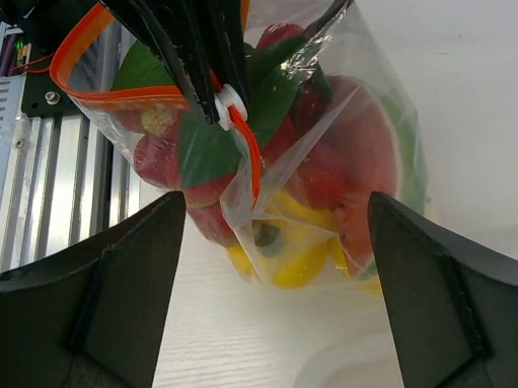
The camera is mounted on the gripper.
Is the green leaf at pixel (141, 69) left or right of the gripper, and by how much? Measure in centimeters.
6 cm to the left, roughly.
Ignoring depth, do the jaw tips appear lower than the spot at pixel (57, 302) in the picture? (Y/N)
N.
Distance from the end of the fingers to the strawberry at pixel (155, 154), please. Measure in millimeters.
Approximately 73 mm.
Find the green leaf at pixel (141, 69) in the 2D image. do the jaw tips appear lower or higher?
In the 2D image, the jaw tips appear lower than the green leaf at pixel (141, 69).
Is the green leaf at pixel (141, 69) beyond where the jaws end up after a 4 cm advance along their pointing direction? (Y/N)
Y
